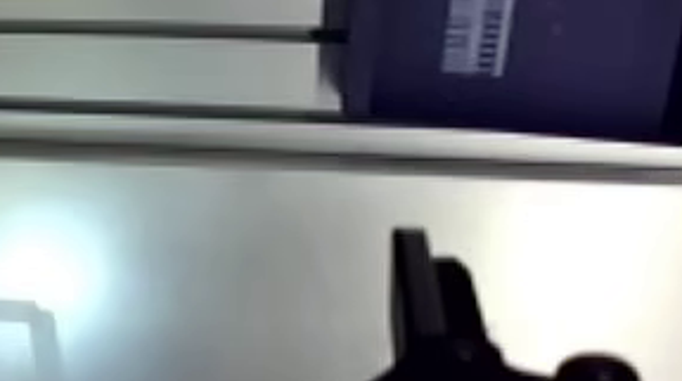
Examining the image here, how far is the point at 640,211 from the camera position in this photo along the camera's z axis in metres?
0.561

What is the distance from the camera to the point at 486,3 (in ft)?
1.653

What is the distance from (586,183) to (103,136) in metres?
0.299

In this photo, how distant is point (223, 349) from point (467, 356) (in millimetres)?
493

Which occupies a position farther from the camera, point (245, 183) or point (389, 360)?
point (389, 360)

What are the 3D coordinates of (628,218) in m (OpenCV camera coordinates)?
(0.184, 0.019, 0.563)

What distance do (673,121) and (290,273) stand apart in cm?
25.7

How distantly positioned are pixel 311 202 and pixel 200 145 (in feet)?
0.248

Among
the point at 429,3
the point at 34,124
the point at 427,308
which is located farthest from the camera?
the point at 34,124

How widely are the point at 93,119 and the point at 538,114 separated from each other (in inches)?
10.56

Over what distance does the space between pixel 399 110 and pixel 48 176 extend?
21.7 cm

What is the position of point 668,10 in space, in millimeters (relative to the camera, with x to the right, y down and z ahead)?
(195, -105, 508)

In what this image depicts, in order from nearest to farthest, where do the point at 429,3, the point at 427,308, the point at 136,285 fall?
the point at 427,308 → the point at 429,3 → the point at 136,285

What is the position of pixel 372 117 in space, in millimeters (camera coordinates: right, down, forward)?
(18, -42, 516)

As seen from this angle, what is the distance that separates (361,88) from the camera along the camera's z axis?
0.501 metres

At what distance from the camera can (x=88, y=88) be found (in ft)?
1.728

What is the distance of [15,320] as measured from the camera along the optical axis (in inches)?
22.99

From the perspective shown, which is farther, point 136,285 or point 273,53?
point 136,285

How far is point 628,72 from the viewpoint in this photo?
524 millimetres

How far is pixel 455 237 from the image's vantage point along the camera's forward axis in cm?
56.6

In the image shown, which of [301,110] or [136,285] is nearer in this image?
[301,110]

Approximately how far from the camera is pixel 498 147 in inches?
21.68

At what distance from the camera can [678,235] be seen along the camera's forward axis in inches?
22.42
